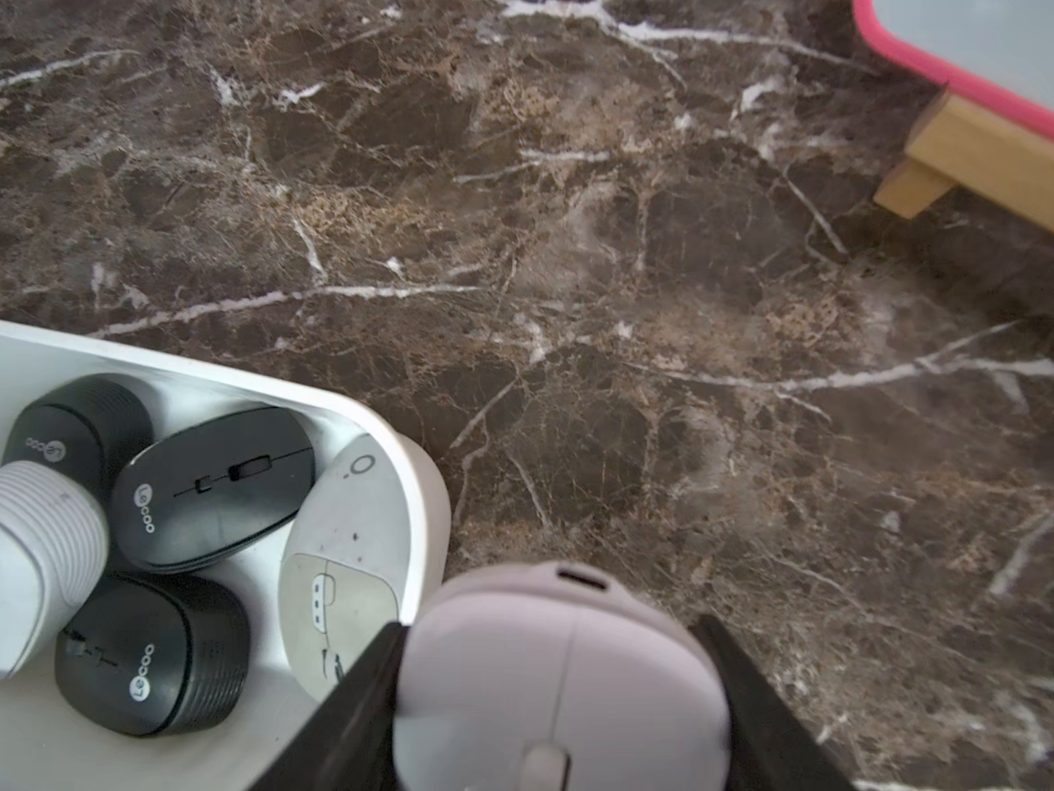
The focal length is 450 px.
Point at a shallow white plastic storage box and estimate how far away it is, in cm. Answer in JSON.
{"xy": [17, 359], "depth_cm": 20.2}
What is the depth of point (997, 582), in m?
0.188
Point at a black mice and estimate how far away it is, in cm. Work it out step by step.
Location: (214, 484)
Edges: (184, 430), (239, 549)
Span in pixels = √((239 - 184)² + (549 - 430)²) = 131 px
Real span ≈ 5.6 cm
Depth = focal length × real span / span in pixels = 450 × 5.6 / 131 = 19.2 cm
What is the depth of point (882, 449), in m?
0.200
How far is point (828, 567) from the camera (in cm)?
19.6
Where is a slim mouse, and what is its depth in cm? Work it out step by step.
Location: (557, 688)
Edges: (398, 676), (719, 676)
Span in pixels = 719 - 398 = 321 px
Real span ≈ 5.2 cm
Depth = focal length × real span / span in pixels = 450 × 5.2 / 321 = 7.3 cm
